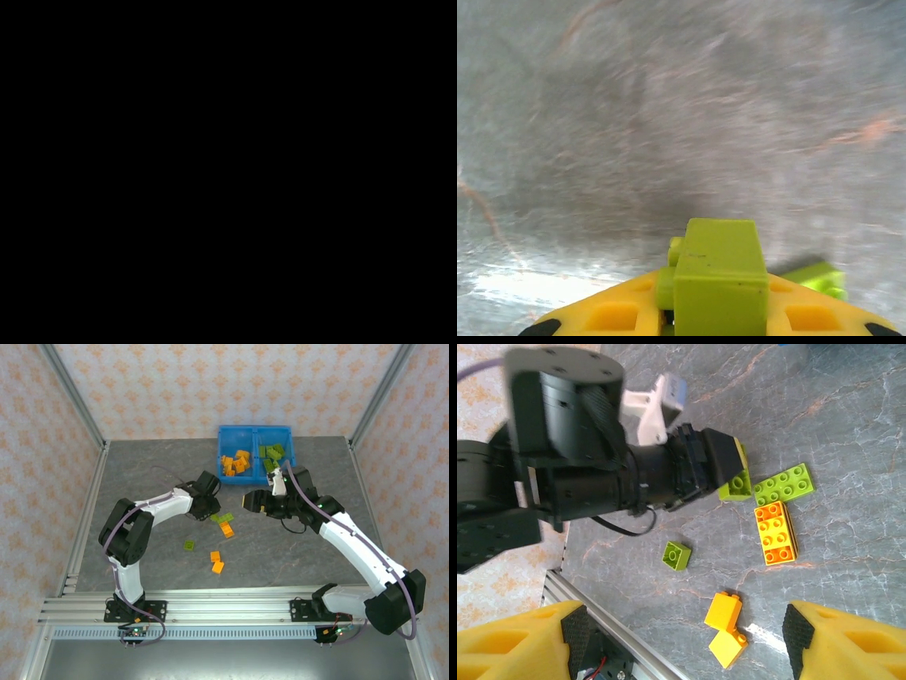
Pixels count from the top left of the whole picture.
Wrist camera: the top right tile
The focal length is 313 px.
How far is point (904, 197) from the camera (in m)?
0.15
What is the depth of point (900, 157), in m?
0.14
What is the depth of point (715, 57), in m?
0.11
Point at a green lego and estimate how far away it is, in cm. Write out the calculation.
Position in the image: (718, 272)
Edges: (656, 291), (768, 291)
Span in the image = 768 − 656 = 112 px
Actual span ≈ 2.4 cm
Distance = focal length × actual span / span in the image = 313 × 2.4 / 112 = 6.7 cm
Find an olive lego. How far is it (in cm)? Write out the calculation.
Position in the image: (718, 295)
Edges: (657, 291), (768, 291)
Span in the image = 768 − 657 = 111 px
Actual span ≈ 2.4 cm
Distance = focal length × actual span / span in the image = 313 × 2.4 / 111 = 6.8 cm
